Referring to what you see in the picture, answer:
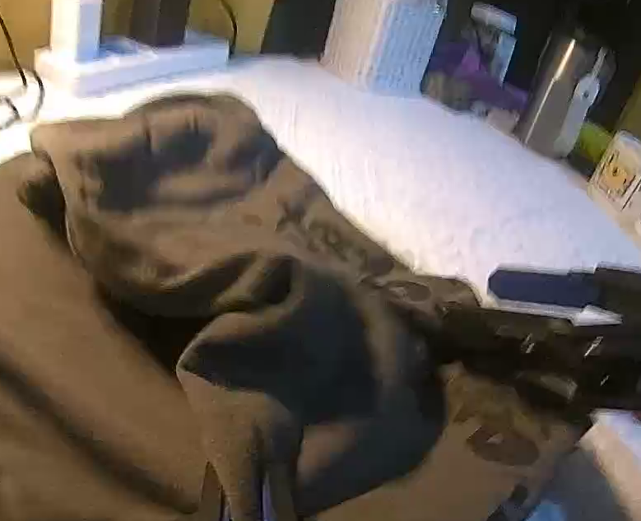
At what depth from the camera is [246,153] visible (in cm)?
27.4

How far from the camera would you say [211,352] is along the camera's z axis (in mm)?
142

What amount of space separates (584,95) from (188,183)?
47.5 cm

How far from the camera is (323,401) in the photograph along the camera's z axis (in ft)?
0.505

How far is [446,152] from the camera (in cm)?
47.1

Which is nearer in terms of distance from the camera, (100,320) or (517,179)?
(100,320)

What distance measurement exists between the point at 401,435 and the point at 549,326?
66 millimetres

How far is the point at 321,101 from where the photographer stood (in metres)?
0.482

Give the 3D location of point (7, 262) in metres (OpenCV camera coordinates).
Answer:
(-0.133, -0.004, 0.187)

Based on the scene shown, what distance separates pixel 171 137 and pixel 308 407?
16.4 centimetres

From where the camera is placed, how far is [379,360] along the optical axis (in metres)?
0.170

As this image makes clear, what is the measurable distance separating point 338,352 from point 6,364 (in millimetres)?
117

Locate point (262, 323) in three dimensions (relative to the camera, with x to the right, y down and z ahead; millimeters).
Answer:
(-17, 19, 149)

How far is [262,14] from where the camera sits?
511mm

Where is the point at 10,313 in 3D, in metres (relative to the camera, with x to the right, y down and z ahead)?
(-0.118, 0.017, 0.167)

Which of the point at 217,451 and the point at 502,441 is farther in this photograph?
the point at 502,441

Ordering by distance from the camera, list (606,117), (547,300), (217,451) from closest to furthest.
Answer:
(217,451), (547,300), (606,117)

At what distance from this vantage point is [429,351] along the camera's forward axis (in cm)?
19.4

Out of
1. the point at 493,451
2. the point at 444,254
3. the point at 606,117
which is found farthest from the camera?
the point at 606,117

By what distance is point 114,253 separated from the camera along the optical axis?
172 mm

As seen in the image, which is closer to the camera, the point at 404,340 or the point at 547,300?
the point at 404,340

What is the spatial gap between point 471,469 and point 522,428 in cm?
3.2
